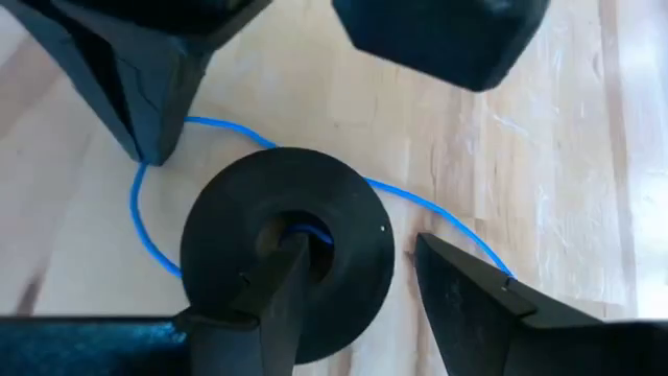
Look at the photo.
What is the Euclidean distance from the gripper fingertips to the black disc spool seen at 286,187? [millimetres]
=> 32 millimetres
